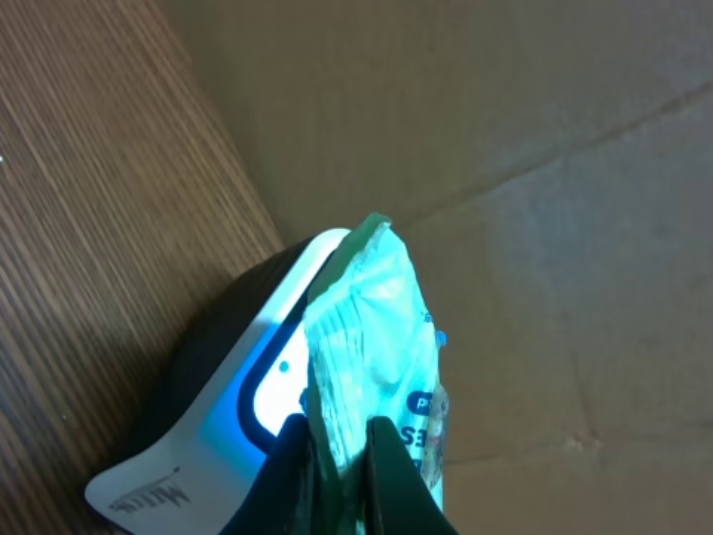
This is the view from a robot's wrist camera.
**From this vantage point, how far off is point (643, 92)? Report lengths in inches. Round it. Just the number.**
8

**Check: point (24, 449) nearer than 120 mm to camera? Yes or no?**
No

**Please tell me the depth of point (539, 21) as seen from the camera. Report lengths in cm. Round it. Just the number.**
22

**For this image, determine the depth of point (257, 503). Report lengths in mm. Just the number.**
62

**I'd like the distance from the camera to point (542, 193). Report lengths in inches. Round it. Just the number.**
9

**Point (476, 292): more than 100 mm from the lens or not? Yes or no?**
Yes

